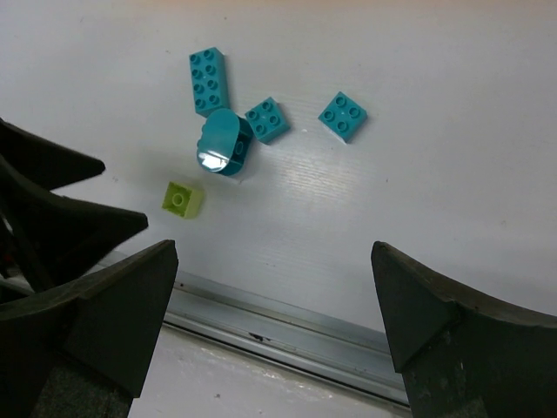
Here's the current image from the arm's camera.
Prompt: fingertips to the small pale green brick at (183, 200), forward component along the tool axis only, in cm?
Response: about 14.8 centimeters

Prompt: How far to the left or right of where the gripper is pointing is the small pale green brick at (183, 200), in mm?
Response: left by 101 millimeters

